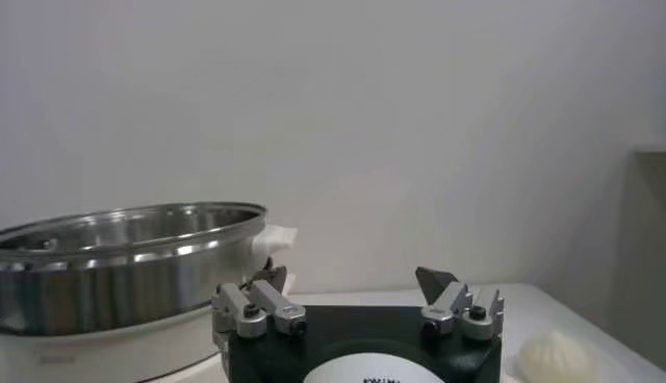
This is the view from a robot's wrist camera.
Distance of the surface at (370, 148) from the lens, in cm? 68.6 centimeters
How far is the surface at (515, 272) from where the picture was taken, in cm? 73.6 centimeters
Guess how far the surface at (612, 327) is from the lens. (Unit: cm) 76.5 centimeters
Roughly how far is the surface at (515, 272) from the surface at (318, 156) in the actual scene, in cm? 49.3 centimeters
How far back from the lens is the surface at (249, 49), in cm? 65.6 centimeters
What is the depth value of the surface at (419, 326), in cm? 15.1 centimeters
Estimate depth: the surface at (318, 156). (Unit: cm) 68.6 centimeters
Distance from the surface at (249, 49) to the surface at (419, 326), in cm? 64.1 centimeters
